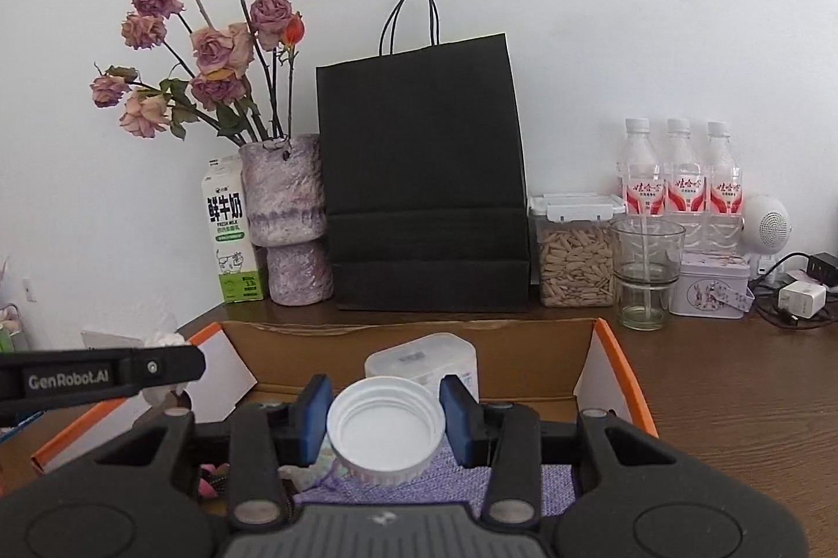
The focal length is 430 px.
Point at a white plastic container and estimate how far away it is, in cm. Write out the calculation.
Location: (423, 357)
Edge pixels: (364, 364), (477, 365)
Apparent span = √((477 - 364)² + (365 - 364)²) = 113 px
True span ≈ 6.6 cm
Depth = focal length × true span / apparent span = 430 × 6.6 / 113 = 25.1 cm
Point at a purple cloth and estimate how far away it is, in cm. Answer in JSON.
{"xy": [461, 479], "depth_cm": 19.7}
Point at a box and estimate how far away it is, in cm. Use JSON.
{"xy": [525, 346], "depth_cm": 30.7}
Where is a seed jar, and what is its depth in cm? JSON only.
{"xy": [575, 256], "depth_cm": 46.3}
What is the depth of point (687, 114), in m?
0.445
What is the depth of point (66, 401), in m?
0.096
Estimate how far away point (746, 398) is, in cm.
25.3
